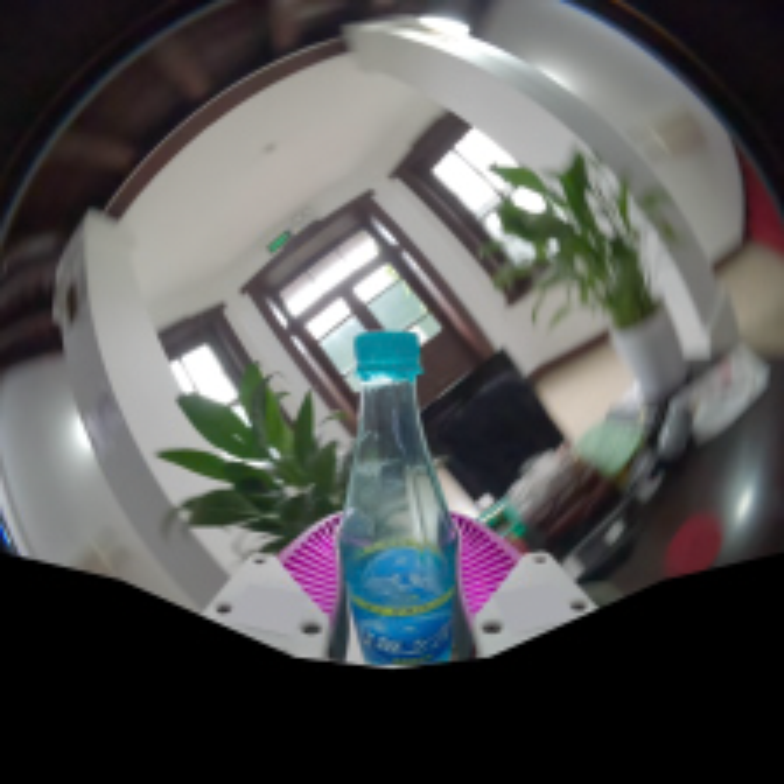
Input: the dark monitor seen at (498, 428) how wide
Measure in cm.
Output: 33.9 cm.
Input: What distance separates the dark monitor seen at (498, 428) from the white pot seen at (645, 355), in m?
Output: 0.530 m.
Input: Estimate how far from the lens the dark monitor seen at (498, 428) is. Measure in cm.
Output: 89.3 cm.
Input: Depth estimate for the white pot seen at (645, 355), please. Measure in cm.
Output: 41.8 cm.
